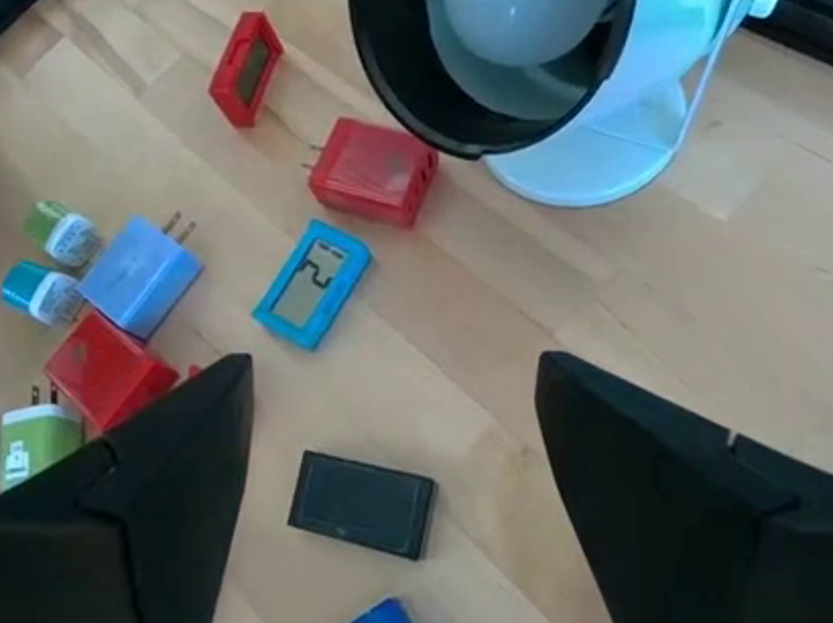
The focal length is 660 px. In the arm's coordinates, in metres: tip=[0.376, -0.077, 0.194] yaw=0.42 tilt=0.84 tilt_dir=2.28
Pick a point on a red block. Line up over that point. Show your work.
Red block: at (370, 167)
Where the gripper would land: (511, 502)
Offset right in the picture ≈ -0.053 m
Offset up in the picture ≈ 0.167 m
Picture right, in the arm's axes = (cos(yaw), sin(yaw)) = (cos(0.42), sin(0.42)) = (0.913, 0.408)
Picture up, in the arm's axes = (-sin(yaw), cos(yaw)) = (-0.408, 0.913)
Move = offset right · picture right + offset up · picture up = -0.053 · (0.913, 0.408) + 0.167 · (-0.408, 0.913) = (-0.117, 0.131) m
Target = tip + move = (0.376, -0.077) + (-0.117, 0.131) = (0.259, 0.054) m
Distance to move = √((-0.117)² + 0.131²) = 0.176 m
Already lined up (within 0.02 m)? 0.176 ≥ 0.02, so no
